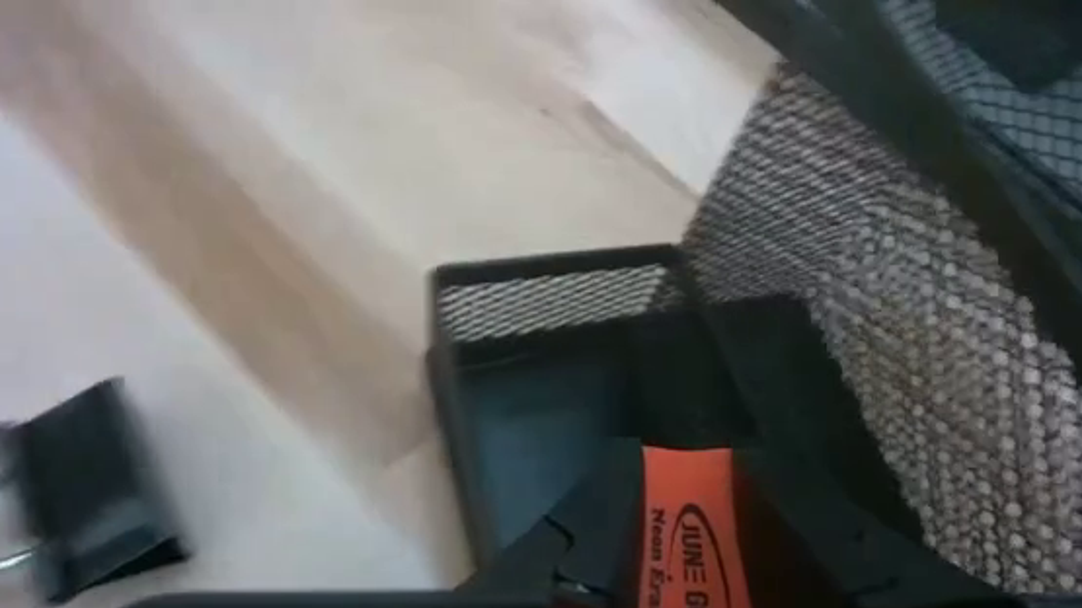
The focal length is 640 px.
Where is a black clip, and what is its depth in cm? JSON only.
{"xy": [78, 511], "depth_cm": 10.2}
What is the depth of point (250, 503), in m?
0.122
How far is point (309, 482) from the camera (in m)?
0.127
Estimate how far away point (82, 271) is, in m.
0.135
